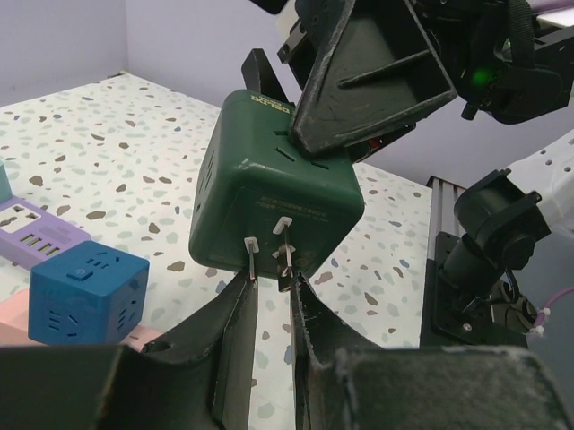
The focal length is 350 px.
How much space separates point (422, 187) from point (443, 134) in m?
0.106

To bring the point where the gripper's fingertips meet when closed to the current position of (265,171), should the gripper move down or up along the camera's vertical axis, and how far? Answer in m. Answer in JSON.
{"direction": "up", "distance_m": 0.040}

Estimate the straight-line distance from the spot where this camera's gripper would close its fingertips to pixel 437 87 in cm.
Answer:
10.9

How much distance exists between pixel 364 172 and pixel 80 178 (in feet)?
1.535

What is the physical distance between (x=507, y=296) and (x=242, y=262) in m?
0.433

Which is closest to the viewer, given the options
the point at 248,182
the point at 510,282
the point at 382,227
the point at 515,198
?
the point at 248,182

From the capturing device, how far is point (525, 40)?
22.6 centimetres

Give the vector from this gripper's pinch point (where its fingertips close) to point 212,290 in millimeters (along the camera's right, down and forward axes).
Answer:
(-78, 54, 226)

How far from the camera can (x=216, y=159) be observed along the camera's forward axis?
12.3 centimetres

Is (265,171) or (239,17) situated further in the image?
(239,17)

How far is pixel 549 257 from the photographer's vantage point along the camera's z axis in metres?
0.574

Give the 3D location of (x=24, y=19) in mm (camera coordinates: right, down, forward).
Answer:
(-442, -327, 571)

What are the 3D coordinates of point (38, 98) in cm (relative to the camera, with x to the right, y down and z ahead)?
(-44.6, -21.0, 60.5)

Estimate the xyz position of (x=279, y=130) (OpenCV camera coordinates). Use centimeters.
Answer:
(-0.5, -3.4, 13.4)

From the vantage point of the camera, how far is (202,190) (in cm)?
13.7

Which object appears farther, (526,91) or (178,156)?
(178,156)

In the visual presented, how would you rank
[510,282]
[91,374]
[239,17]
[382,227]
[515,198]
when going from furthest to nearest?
[239,17] > [382,227] > [510,282] > [515,198] > [91,374]

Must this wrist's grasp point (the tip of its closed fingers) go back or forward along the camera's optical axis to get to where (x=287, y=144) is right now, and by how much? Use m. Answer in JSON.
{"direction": "back", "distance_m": 0.019}

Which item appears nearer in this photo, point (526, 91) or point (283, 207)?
point (283, 207)

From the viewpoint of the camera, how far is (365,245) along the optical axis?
49.2 centimetres

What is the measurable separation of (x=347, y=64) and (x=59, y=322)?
249mm

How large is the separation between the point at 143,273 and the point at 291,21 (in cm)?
21.4

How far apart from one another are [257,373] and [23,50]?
0.660 meters

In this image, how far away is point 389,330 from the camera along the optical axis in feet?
1.265

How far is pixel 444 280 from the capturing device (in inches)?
17.67

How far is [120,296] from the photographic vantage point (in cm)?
25.2

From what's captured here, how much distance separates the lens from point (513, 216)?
35.1 centimetres
